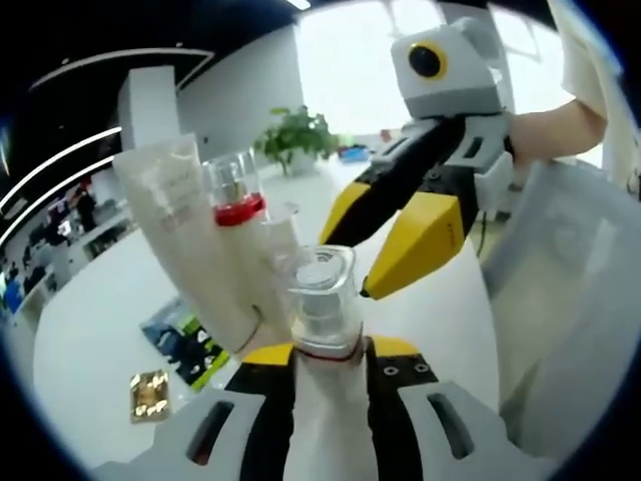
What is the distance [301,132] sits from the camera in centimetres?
83.2

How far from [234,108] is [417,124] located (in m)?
3.155

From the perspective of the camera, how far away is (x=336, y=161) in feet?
3.903

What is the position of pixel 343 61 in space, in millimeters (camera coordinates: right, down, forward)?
(199, -1991, 1761)

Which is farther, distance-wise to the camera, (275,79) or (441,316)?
(275,79)

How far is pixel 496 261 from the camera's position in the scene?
0.661ft

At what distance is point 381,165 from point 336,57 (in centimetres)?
259.3

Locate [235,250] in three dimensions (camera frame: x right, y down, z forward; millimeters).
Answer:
(-63, 7, 141)

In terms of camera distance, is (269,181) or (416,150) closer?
(416,150)

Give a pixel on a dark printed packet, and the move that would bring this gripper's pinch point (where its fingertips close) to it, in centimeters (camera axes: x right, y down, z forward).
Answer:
(190, 346), offset (-14.2, 6.4, 5.1)

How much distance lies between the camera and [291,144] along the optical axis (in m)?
0.842

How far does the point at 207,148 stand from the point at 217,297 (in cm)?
355.2

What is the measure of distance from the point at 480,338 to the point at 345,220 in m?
0.169

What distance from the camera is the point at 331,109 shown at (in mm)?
2098

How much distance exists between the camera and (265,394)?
60 mm

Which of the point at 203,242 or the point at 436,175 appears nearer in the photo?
the point at 436,175

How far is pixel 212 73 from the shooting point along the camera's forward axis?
217.8cm

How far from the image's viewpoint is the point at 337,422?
0.111 meters
